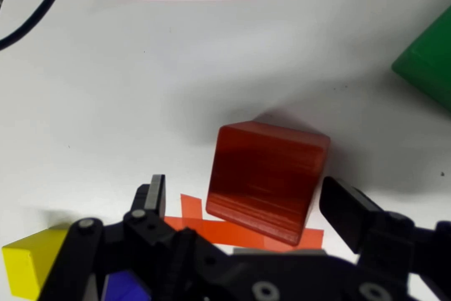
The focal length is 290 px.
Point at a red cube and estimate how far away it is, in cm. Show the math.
Position in the image: (267, 175)
Edge pixels: (212, 169), (314, 192)
Span in pixels = sqrt((314 - 212)^2 + (192 - 169)^2) = 105 px
Real span ≈ 5.2 cm
Distance = focal length * real span / span in pixels = 290 * 5.2 / 105 = 14.4 cm
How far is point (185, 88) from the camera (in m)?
0.210
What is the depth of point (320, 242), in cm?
17.6
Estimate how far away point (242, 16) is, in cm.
18.3
